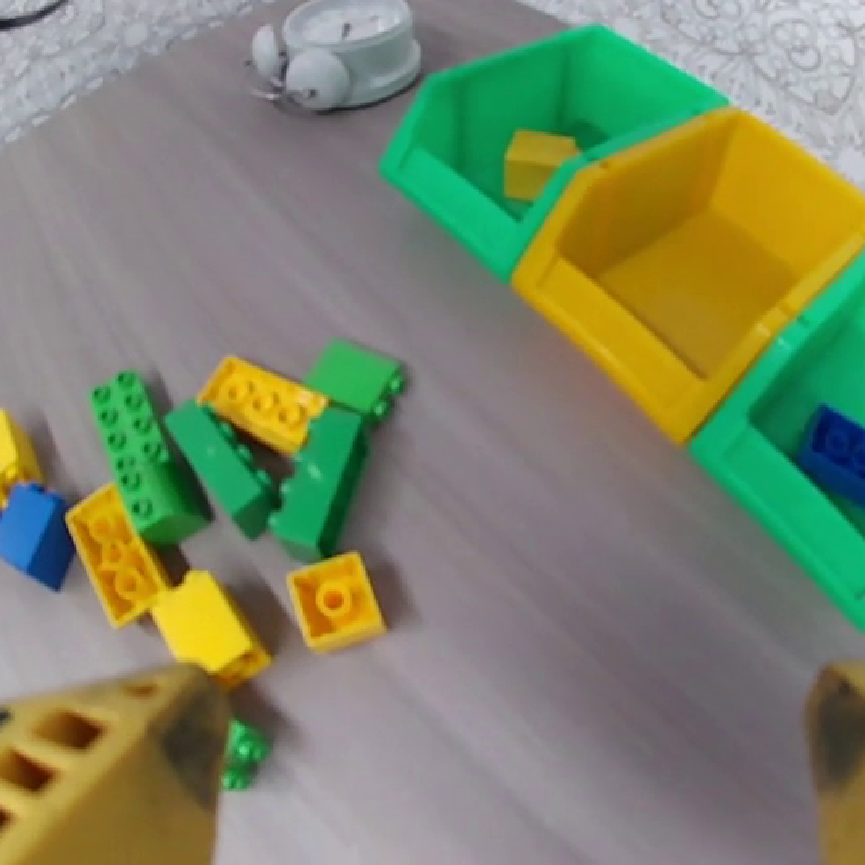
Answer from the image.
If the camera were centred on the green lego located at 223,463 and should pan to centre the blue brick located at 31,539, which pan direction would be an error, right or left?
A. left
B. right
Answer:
B.
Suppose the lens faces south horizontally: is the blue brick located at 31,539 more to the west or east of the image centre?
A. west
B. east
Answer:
B.
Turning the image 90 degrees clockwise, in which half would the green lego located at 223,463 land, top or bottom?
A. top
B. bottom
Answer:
A.
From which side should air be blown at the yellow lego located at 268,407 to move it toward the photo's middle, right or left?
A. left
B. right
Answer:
A.
